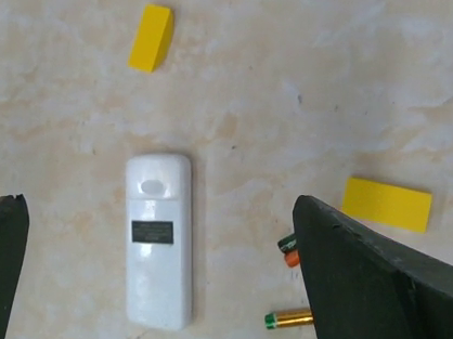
What's the remote's width?
a: 1.8 cm
b: 1.1 cm
c: 3.1 cm
d: 5.3 cm
d
How much does the remote measure along its longest side?
a: 21.4 cm
b: 13.2 cm
c: 8.1 cm
b
How far off is the remote from whoever took this picture?
a: 77.3 cm
b: 35.8 cm
b
